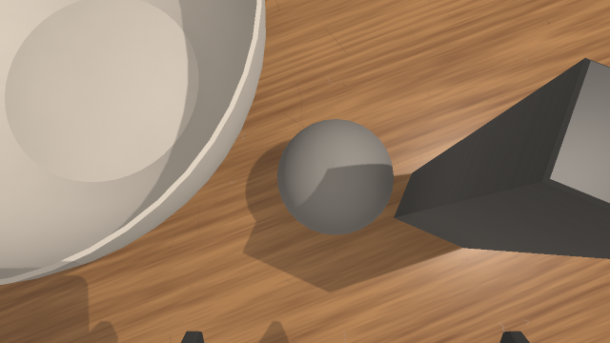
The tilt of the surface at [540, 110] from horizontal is 90°.
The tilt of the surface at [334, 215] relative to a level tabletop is 47°.
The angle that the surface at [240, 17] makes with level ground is 54°.
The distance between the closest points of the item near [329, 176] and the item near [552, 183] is 10 millimeters.
